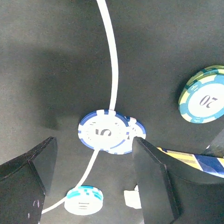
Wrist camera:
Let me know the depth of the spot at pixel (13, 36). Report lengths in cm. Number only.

11.4

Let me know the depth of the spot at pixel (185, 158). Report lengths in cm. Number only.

18.2

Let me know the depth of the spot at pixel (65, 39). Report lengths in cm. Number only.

11.9

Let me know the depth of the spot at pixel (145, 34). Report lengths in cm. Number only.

12.3

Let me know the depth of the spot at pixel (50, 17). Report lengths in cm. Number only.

11.1

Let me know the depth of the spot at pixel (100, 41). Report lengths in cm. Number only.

12.2

